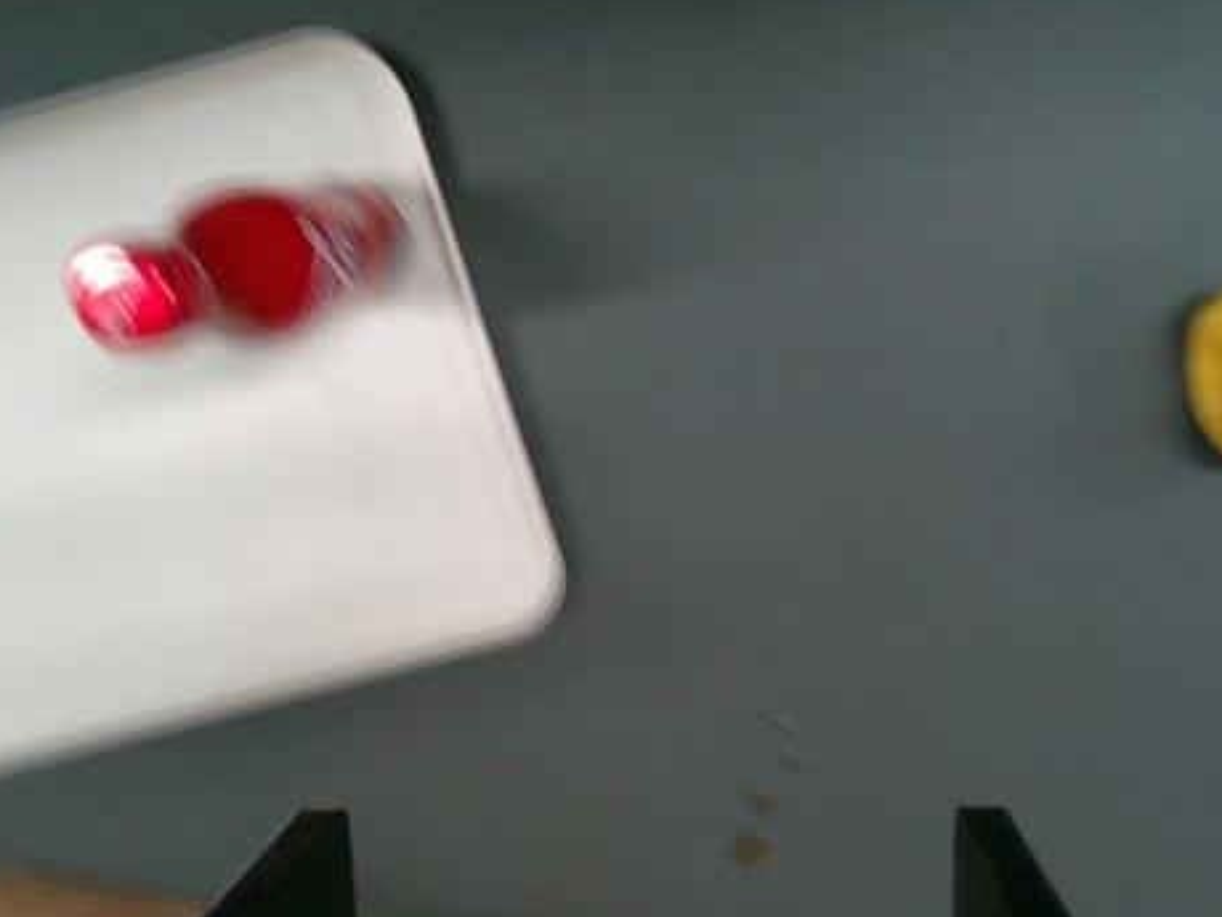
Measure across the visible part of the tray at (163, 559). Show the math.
Real size ≈ 27.8 cm
Edge pixels: (56, 101), (213, 717)
Size in the image = √((213 - 56)² + (717 - 101)²) = 636 px
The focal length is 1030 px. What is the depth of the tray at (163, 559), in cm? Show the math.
Distance = focal length × real size / size in the image = 1030 × 27.8 / 636 = 45.0 cm
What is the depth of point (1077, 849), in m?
0.531
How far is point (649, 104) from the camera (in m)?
0.416
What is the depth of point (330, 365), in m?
0.440
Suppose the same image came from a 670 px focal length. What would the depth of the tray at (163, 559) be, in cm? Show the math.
Distance = focal length × real size / size in the image = 670 × 27.8 / 636 = 29.3 cm
